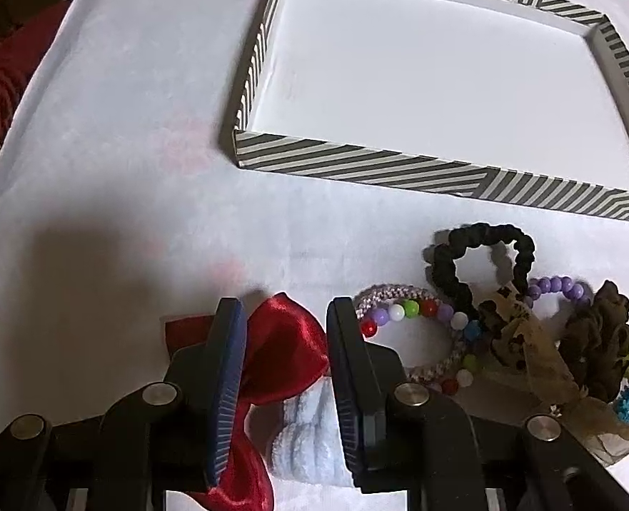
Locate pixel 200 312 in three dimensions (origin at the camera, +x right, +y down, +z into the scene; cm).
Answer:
(-6.0, 3.1, 22.8)

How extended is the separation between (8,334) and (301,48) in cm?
28.9

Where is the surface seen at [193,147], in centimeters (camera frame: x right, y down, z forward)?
(-7.8, -6.9, 27.0)

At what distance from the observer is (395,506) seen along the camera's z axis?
0.194m

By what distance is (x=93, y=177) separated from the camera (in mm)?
256

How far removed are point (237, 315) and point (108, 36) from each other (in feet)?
1.065

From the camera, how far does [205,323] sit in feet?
0.688

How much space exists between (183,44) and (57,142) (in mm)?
128

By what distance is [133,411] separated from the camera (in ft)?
0.245

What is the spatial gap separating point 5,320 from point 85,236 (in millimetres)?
74

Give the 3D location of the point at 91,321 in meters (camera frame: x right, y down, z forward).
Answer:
(-0.122, 0.040, 0.220)

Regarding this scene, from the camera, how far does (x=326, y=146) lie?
233 millimetres

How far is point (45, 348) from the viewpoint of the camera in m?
0.211

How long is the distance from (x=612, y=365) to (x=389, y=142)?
0.662ft

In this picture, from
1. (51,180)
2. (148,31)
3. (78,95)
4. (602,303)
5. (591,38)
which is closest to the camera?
(602,303)

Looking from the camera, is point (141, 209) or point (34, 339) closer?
point (34, 339)

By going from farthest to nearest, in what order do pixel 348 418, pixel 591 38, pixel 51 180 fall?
pixel 591 38
pixel 51 180
pixel 348 418

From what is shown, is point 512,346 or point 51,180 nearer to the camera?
point 512,346

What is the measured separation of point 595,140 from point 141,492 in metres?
0.372

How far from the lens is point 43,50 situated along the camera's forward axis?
2.443 feet

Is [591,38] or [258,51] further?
[591,38]

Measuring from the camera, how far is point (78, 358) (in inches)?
8.30

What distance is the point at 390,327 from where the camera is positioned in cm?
23.1
